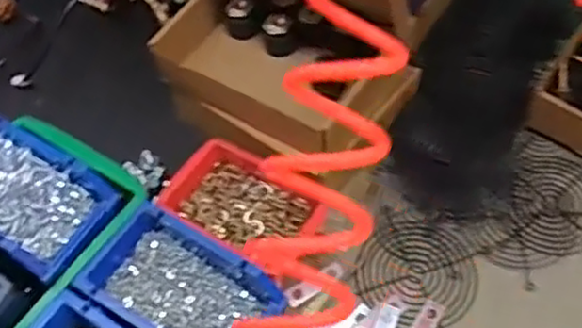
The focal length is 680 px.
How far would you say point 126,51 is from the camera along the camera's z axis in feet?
2.709

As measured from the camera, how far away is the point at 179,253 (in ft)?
2.074

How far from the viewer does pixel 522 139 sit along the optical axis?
2.374ft

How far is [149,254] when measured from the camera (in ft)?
2.067

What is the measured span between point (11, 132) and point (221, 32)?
247 mm

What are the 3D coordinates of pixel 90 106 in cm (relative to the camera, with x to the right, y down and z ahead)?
(-23.8, -6.9, 81.0)

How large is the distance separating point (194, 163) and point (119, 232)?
0.104 m

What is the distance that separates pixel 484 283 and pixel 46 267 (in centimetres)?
39.5

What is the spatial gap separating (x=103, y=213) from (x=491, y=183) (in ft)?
1.245

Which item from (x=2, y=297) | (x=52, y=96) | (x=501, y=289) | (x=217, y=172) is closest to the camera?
(x=2, y=297)

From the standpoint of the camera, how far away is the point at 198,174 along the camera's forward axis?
2.223ft

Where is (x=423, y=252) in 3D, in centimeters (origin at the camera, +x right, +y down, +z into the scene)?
(12.9, 8.6, 66.4)

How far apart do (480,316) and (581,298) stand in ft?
0.314

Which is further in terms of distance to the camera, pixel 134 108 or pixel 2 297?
pixel 134 108

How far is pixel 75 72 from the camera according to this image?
80.5 centimetres

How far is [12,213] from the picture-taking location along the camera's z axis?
609 mm

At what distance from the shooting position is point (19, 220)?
606 mm

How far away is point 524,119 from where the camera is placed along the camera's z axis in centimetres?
72.5

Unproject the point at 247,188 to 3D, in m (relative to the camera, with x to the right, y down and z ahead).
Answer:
(-0.044, 0.025, 0.685)

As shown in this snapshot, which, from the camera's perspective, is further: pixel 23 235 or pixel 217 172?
pixel 217 172

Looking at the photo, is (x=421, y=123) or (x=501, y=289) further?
(x=421, y=123)

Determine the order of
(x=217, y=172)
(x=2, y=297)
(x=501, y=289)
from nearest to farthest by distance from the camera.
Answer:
(x=2, y=297), (x=501, y=289), (x=217, y=172)

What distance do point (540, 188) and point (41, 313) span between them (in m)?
0.490
